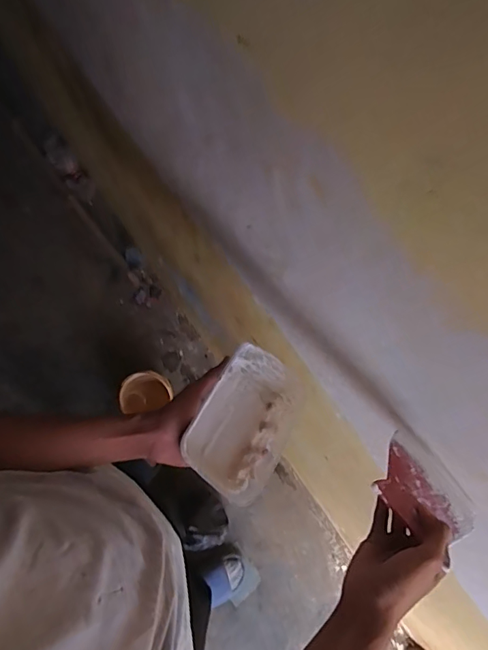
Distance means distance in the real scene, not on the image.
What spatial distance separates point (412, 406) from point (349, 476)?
1.016m

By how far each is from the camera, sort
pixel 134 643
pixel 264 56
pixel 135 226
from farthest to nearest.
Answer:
pixel 135 226, pixel 264 56, pixel 134 643

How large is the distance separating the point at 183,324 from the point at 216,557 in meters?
0.774

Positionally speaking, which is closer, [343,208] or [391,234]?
[391,234]

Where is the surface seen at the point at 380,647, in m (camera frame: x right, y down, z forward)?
(0.119, 0.281, 0.392)

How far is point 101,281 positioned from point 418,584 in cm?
139.4

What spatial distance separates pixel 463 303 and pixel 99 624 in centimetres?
38.3

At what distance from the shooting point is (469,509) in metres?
0.518

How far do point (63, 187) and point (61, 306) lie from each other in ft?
1.557

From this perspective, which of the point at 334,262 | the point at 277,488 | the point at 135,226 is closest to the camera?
the point at 334,262

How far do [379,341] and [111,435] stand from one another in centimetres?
32.3

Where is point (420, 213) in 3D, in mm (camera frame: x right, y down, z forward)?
(133, -84, 338)

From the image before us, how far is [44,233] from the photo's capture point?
64.32 inches

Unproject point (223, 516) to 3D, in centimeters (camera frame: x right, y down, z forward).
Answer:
(-6.0, 57.5, 135.3)

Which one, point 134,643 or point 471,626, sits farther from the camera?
point 471,626

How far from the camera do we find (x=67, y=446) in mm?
486

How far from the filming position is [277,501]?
1464 mm

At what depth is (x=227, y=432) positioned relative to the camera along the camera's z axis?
0.572 metres

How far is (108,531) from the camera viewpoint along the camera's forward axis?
1.420ft

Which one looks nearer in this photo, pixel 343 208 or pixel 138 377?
pixel 343 208

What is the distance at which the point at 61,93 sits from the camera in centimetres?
156.5

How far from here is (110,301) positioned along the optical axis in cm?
157.1

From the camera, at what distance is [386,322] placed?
1.576 ft
